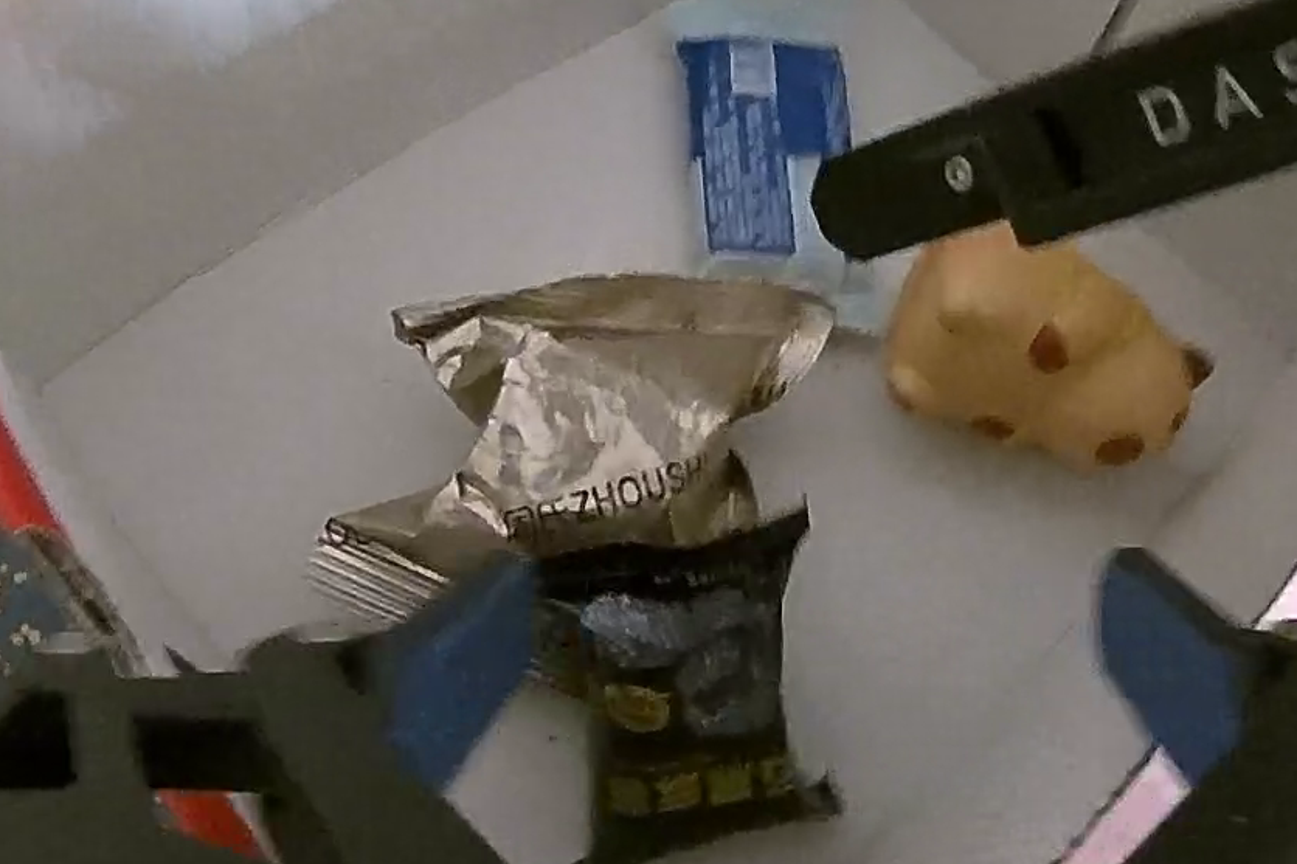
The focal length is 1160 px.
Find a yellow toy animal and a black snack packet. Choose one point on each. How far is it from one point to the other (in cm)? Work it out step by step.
Yellow toy animal: at (1023, 346), depth ≈ 25.2 cm
Black snack packet: at (677, 627), depth ≈ 20.3 cm
Gap across the image ≈ 8.6 cm
Depth gap = 25.2 - 20.3 = 4.9 cm
Total distance = √(gap across the image² + depth gap²) = √(8.6² + 4.9²) = 9.9 cm
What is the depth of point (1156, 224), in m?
0.332
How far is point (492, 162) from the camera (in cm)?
29.4
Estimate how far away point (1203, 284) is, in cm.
32.9
